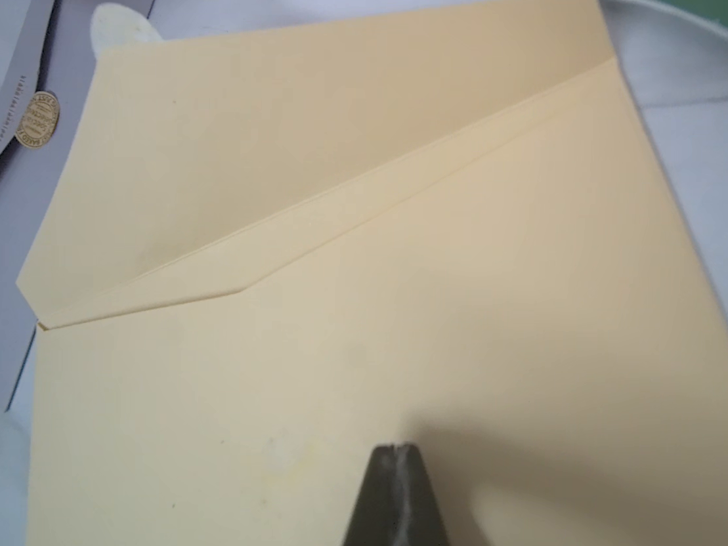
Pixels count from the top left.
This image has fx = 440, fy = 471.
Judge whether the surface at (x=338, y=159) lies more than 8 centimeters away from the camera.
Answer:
yes
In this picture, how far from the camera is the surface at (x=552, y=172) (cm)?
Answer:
8.8 centimeters
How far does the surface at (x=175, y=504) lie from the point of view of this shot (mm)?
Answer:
133 millimeters
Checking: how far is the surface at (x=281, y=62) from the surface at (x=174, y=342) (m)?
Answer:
0.086 meters
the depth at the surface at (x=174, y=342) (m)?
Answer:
0.141 meters
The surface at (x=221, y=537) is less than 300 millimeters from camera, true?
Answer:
yes
